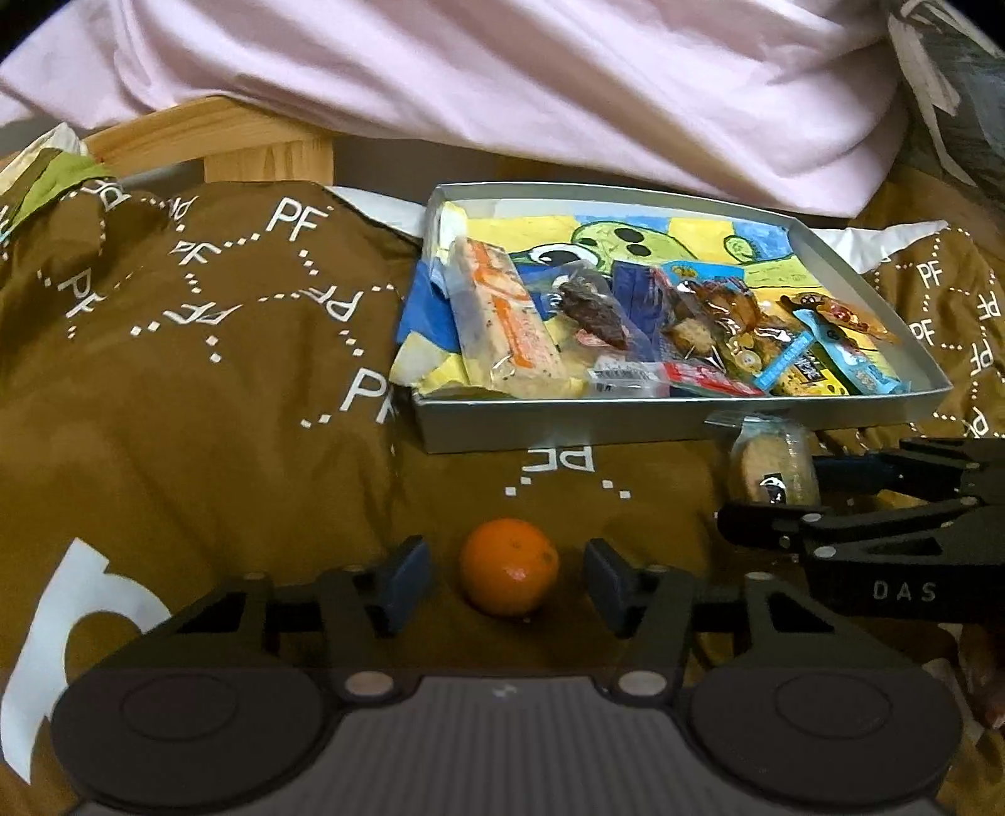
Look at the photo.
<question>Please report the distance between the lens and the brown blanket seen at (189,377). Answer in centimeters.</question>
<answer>Roughly 15.4 centimeters.</answer>
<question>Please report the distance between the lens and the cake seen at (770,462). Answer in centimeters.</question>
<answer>Roughly 18.3 centimeters.</answer>
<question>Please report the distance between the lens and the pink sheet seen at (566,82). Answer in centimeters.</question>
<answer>Roughly 29.2 centimeters.</answer>
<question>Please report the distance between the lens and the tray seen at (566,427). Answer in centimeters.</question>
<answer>Roughly 20.5 centimeters.</answer>
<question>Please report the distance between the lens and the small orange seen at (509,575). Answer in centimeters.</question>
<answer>Roughly 14.3 centimeters.</answer>
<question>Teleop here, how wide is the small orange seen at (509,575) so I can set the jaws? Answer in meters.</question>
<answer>Maybe 0.033 meters.</answer>
